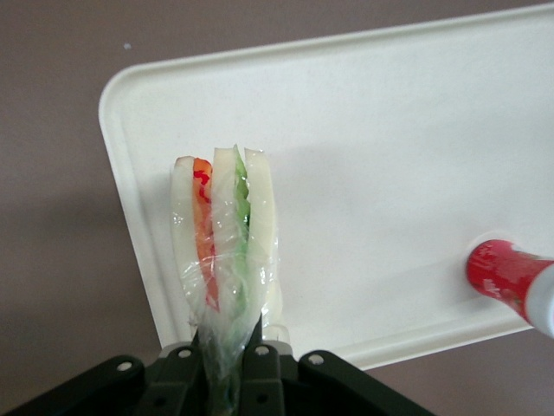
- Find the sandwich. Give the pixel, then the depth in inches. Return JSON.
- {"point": [222, 250], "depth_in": 5.0}
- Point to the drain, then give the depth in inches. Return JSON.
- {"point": null, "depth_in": null}
